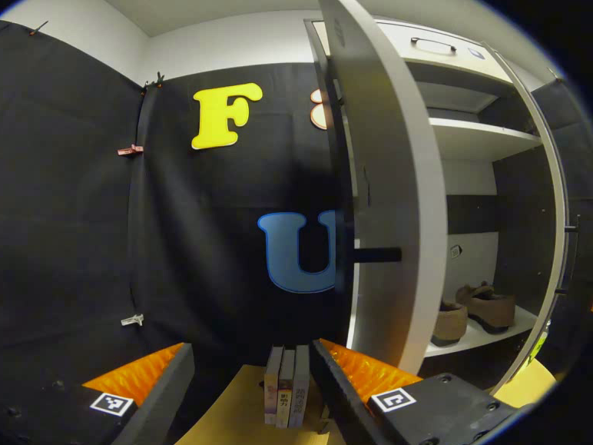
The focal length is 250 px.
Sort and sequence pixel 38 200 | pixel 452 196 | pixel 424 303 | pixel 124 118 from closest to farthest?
1. pixel 424 303
2. pixel 38 200
3. pixel 452 196
4. pixel 124 118

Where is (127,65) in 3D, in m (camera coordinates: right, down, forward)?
(-0.798, -0.945, 0.782)

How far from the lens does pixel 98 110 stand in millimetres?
568

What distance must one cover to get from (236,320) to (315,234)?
475 millimetres

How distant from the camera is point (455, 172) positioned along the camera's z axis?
23.75 inches

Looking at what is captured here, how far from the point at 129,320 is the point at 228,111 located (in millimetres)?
1010

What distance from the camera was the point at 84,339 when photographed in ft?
1.473

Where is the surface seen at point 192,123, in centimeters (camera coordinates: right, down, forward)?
(-40.5, -46.9, 86.5)

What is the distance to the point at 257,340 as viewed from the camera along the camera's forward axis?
0.856 metres

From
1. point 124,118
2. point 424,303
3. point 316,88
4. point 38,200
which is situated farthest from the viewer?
point 316,88

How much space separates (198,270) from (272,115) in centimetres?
75.3

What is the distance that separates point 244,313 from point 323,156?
0.738 m

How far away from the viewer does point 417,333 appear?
0.115 metres

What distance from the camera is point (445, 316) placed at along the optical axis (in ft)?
1.229

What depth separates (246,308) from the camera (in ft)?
2.824

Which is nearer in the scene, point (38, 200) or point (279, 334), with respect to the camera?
point (38, 200)

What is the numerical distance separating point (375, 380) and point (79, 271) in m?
0.790

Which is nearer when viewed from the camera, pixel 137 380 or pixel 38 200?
pixel 137 380

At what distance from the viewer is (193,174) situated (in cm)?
86.4

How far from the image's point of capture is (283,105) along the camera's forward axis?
912 millimetres

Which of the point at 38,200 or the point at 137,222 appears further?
the point at 137,222

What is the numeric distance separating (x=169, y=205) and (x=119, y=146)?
33.4 cm

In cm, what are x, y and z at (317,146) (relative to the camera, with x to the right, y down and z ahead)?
(9.0, -33.0, 90.8)
